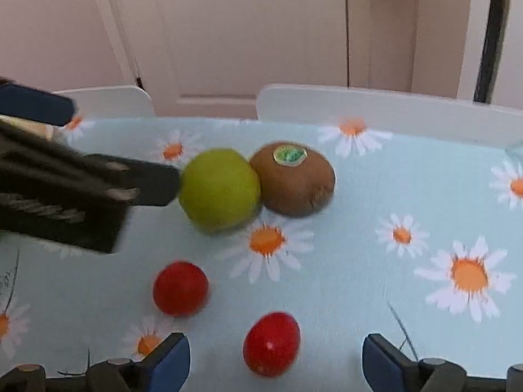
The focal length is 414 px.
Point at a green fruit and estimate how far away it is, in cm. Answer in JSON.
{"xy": [219, 189], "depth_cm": 25.4}
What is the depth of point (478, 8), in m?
0.285
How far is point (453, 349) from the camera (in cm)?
21.3
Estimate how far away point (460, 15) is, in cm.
33.3
